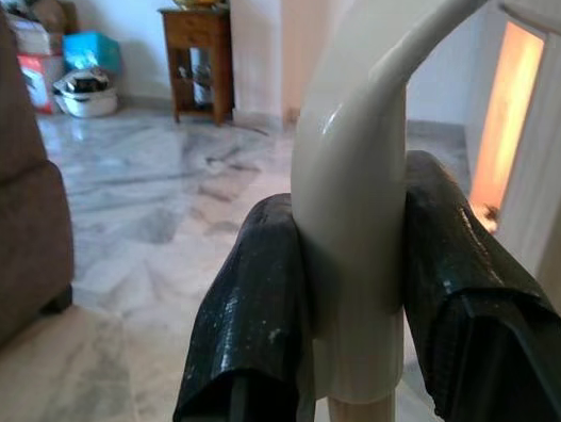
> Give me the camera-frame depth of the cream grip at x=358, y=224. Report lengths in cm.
7.1 cm from the camera.
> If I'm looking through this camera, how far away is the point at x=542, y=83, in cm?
Roughly 90.2 cm.
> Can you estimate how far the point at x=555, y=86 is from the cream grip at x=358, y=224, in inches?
Estimated: 38.1 in.
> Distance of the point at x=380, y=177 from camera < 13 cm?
Yes.
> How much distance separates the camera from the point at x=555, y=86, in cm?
That's 83.3 cm.
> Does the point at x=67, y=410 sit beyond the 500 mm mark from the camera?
Yes.
